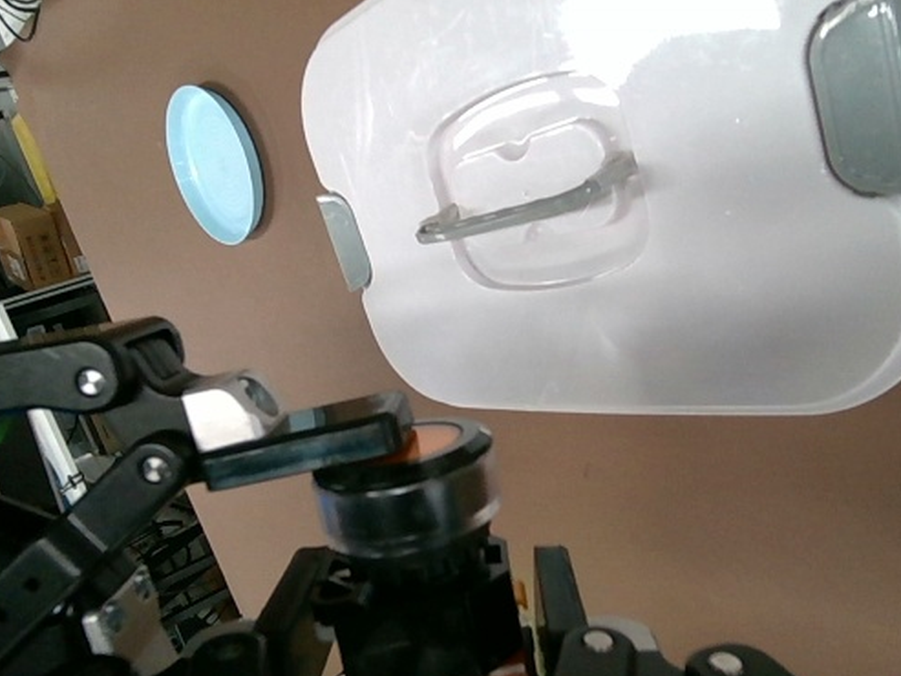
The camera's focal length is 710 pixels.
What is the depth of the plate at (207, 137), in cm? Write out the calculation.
True span ~ 18.0 cm
Edges: (196, 86), (235, 244)
Apparent span = sqrt((235 - 196)**2 + (244 - 86)**2) = 163 px
Distance from the camera = focal length * true span / apparent span = 710 * 18.0 / 163 = 78.4 cm
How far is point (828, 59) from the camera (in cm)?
23.3
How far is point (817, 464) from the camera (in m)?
0.454
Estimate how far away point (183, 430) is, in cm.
14.9
